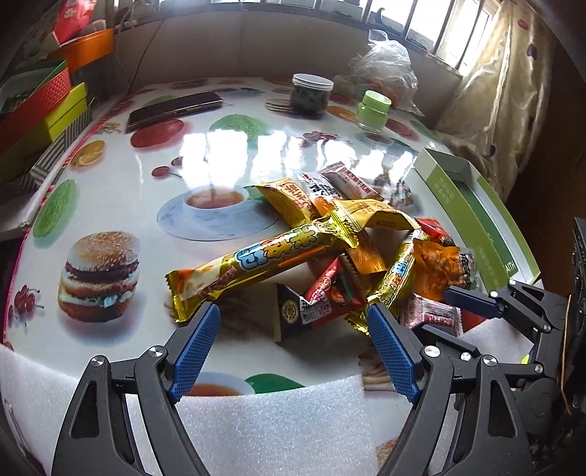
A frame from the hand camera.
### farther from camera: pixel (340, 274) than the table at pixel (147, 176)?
no

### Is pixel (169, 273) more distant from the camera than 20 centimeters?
no

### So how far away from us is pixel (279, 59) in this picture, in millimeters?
441 millimeters

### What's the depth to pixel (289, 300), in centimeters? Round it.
13 centimeters

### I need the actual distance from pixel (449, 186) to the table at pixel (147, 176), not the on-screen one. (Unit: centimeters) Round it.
36 centimeters

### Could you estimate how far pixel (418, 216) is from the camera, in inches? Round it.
9 inches

